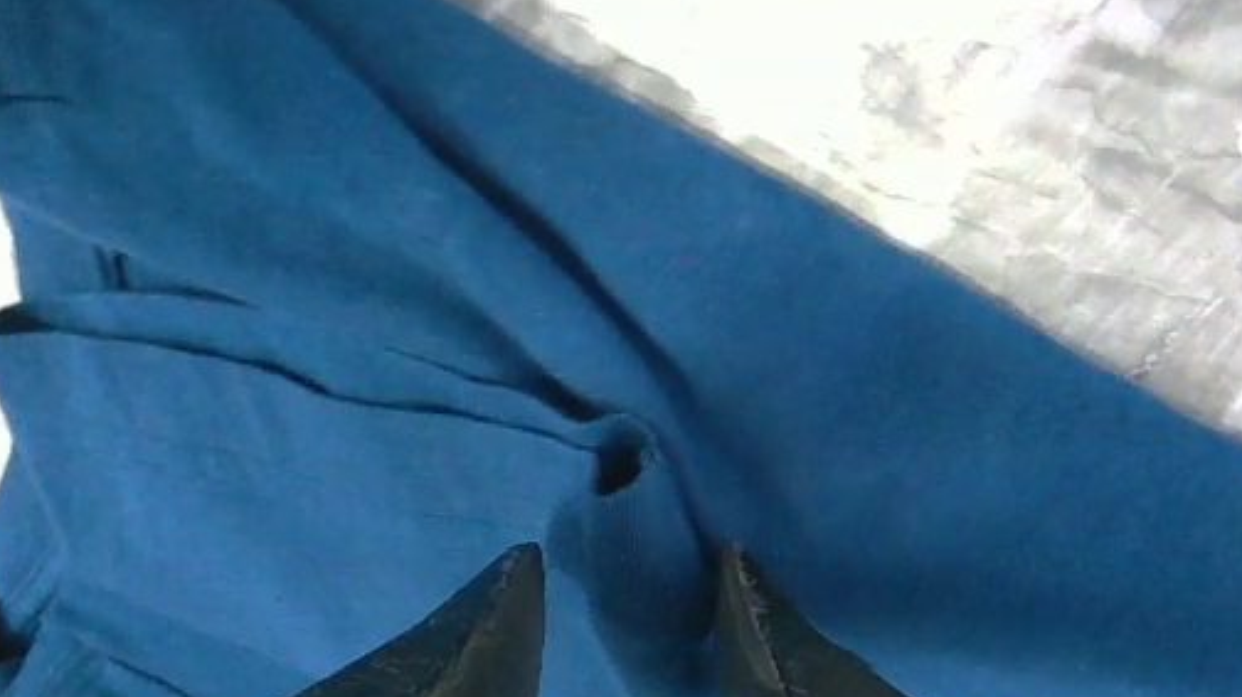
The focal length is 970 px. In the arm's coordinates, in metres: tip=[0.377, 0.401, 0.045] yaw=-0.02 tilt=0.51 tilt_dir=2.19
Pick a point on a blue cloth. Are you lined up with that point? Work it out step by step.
Blue cloth: pixel (385, 304)
Where the gripper would land: (636, 552)
Gap right in the image ≈ -0.043 m
Gap up in the image ≈ 0.035 m
Image right, in the arm's axes = (cos(yaw), sin(yaw)) = (cos(-0.02), sin(-0.02)) = (1.000, -0.020)
Image up, in the arm's axes = (-sin(yaw), cos(yaw)) = (0.020, 1.000)
Move = gap right × image right + gap up × image up = -0.043 × (1.000, -0.020) + 0.035 × (0.020, 1.000) = (-0.042, 0.036) m
Goal = tip + move = (0.377, 0.401) + (-0.042, 0.036) = (0.335, 0.437) m
Distance to move = √((-0.042)² + 0.036²) = 0.055 m
Lined up (within 0.02 m)? 0.055 ≥ 0.02, so no
